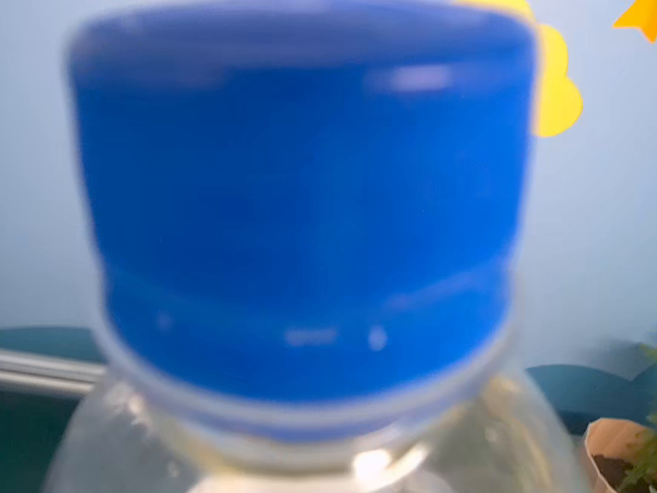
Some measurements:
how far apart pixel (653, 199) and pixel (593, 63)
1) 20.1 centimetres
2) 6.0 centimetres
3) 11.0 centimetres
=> 1) 20.1 centimetres
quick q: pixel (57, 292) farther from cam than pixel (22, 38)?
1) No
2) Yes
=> 2) Yes
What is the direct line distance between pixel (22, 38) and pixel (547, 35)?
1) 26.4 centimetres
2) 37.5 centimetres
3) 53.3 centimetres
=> 3) 53.3 centimetres
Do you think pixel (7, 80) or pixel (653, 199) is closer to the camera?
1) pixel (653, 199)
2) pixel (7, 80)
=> 2) pixel (7, 80)
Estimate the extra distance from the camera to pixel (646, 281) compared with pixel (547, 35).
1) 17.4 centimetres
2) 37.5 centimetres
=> 1) 17.4 centimetres
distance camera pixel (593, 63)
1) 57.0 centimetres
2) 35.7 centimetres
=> 1) 57.0 centimetres
